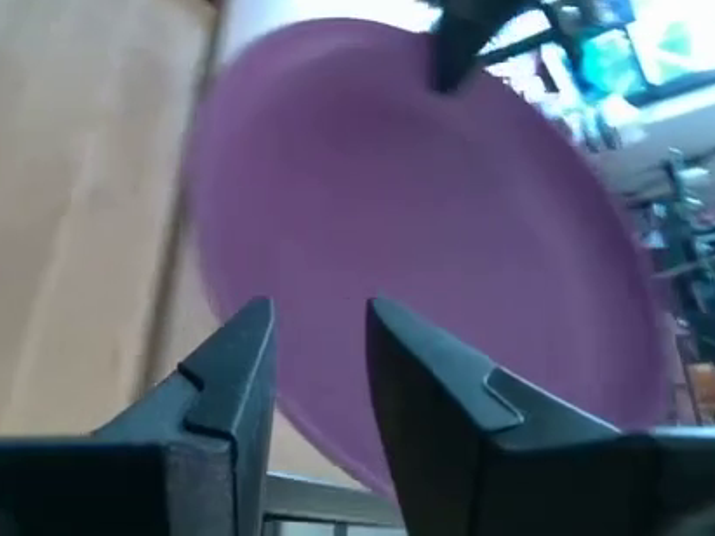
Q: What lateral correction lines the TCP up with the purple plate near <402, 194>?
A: It comes to 45 mm to the right.
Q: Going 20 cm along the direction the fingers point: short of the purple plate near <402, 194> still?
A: nope
